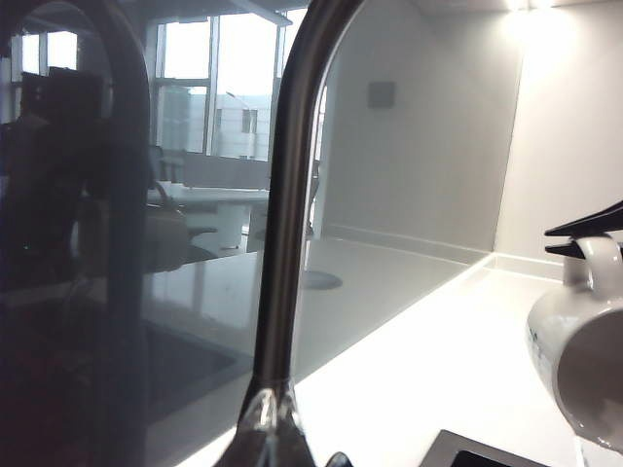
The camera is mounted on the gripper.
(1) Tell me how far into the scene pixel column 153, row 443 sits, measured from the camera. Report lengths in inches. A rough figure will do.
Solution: 12
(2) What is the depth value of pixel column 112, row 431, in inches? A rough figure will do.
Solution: 11
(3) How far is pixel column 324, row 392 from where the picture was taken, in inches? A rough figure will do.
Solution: 19
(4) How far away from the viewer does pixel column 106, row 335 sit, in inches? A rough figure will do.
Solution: 10
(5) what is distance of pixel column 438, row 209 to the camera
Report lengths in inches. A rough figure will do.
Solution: 31
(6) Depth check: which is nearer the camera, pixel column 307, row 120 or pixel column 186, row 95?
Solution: pixel column 307, row 120
